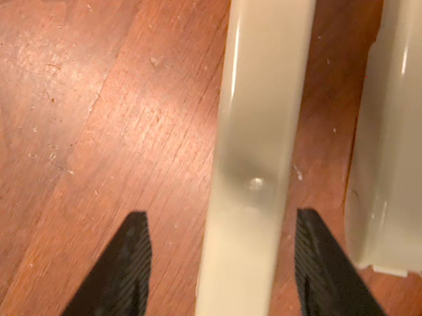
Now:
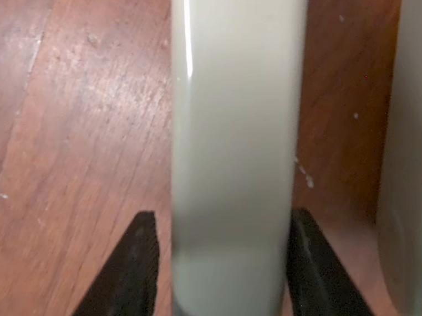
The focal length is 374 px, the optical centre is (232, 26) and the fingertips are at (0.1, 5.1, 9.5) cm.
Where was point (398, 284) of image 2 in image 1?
[355, 243]
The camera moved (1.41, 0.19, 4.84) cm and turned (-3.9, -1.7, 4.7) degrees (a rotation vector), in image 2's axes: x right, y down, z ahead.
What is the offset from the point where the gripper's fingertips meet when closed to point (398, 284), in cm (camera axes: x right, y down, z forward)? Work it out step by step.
Match in image 1: (355, 243)
Lens distortion: small
With the camera's turn undone = (355, 243) rotated by (3.9, 1.7, -4.7) degrees = (379, 202)
Shift in y = 202 - 284 = -82 px
Pixels from centre = 202 - 26 = 176 px
Depth = (focal length * move down - pixels from centre * move ahead) / shift = (374 * 0.19 - 176 * 4.84) / (-82) = (71.06 - 851.84) / (-82) = -780.78 / (-82) = 9.5 cm
Right of the camera ~ 4.2 cm
Down from the camera ~ 6.2 cm
Offset = (right, down, depth) - fingertips = (4.2, 6.2, 9.5) - (0.1, 5.1, 9.5) = (4.1, 1.1, 0.0) cm
Is that point where the fingertips would close? maybe
